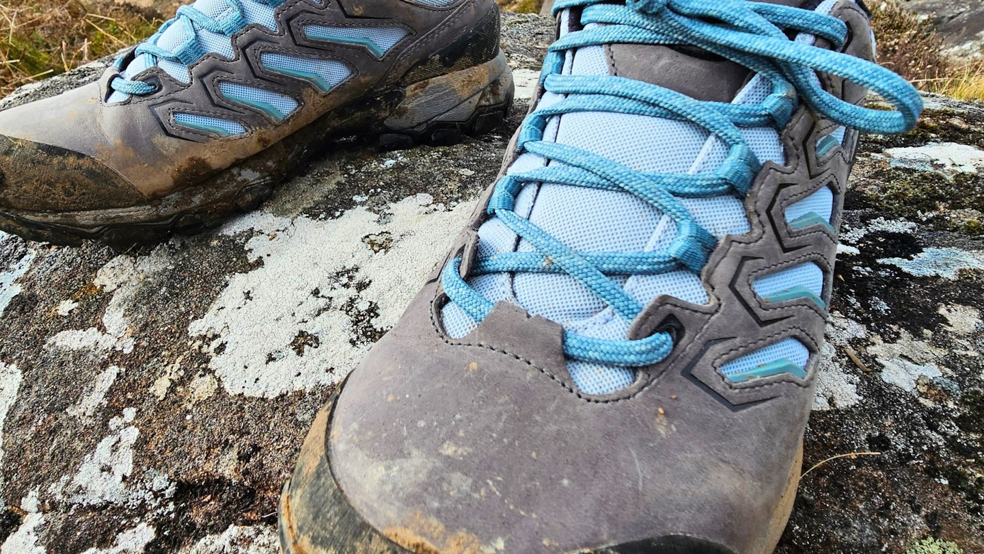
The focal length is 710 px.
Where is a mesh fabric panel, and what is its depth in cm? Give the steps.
Pixel: (358, 33)
Edge pixels: (304, 31), (406, 35)
Span in pixels = sqrt((406 - 304)**2 + (35 - 31)**2) = 102 px
Real span ~ 3.7 cm
Distance = focal length * real span / span in pixels = 710 * 3.7 / 102 = 25.8 cm
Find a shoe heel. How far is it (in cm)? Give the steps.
Pixel: (451, 107)
Edge pixels: (379, 139), (512, 80)
Span in pixels = sqrt((512 - 379)**2 + (139 - 80)**2) = 145 px
Real span ~ 6.0 cm
Distance = focal length * real span / span in pixels = 710 * 6.0 / 145 = 29.4 cm
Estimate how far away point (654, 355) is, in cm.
14.1
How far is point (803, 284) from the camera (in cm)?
16.1
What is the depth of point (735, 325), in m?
0.147
